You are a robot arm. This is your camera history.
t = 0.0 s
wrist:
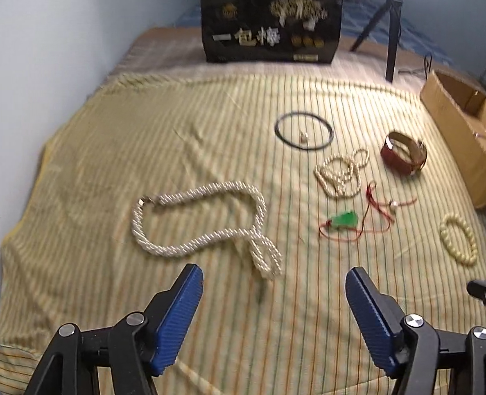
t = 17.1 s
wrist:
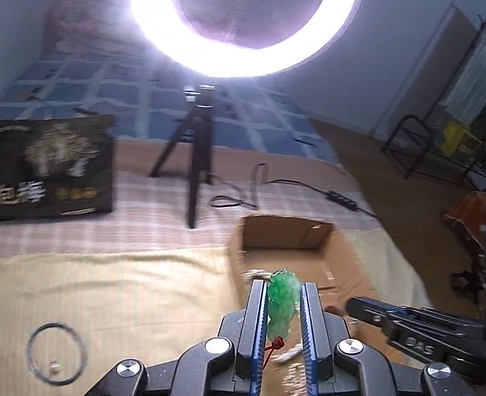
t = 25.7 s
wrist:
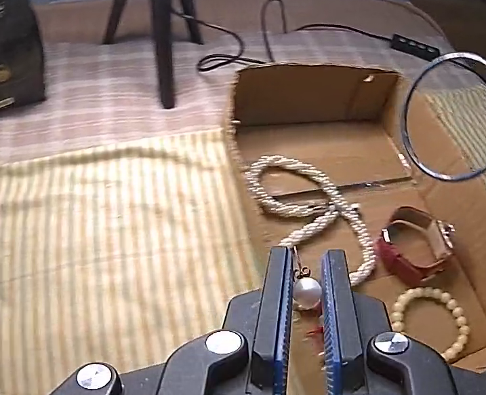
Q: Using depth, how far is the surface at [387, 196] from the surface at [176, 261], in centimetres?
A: 18.2
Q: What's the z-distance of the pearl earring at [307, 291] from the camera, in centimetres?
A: 26.3
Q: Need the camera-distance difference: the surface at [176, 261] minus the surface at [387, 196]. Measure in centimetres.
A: -5.3
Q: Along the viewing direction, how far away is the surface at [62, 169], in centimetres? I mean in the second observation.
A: 32.5
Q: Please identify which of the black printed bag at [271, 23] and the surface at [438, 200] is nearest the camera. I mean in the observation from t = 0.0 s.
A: surface at [438, 200]
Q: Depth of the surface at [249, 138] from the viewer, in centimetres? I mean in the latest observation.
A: 35.6
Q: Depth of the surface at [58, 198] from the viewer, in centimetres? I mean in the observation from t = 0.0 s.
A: 24.4
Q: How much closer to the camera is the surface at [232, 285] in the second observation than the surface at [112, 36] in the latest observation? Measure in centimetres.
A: 5.7
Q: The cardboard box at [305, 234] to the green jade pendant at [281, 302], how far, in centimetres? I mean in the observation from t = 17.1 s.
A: 33.3
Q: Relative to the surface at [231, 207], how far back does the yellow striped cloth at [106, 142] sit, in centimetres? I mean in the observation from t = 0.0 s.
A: 5.0
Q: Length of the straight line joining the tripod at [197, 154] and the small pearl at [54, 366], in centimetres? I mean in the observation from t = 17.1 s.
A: 32.7
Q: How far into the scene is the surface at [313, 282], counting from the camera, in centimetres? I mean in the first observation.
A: 19.5
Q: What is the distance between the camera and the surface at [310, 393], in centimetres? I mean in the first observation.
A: 14.3
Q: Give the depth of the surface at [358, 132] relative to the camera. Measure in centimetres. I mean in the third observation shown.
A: 38.0
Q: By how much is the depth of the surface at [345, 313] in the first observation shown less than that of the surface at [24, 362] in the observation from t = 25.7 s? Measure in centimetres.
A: 5.1
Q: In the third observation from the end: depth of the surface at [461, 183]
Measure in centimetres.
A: 24.4
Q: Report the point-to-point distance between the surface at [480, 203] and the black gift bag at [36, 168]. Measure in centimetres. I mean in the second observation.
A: 190.9
